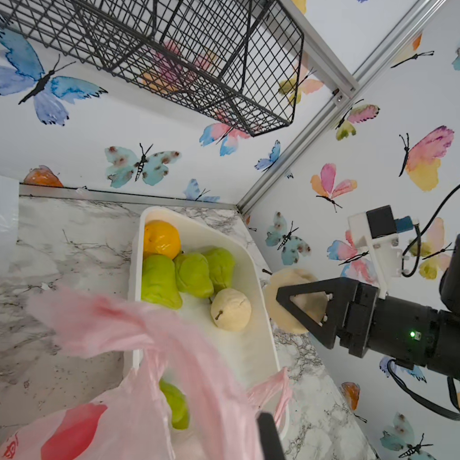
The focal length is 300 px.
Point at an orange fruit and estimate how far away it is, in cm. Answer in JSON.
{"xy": [161, 233], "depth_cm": 49.2}
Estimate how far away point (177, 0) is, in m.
0.370
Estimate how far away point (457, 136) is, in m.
0.600
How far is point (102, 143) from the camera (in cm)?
49.1
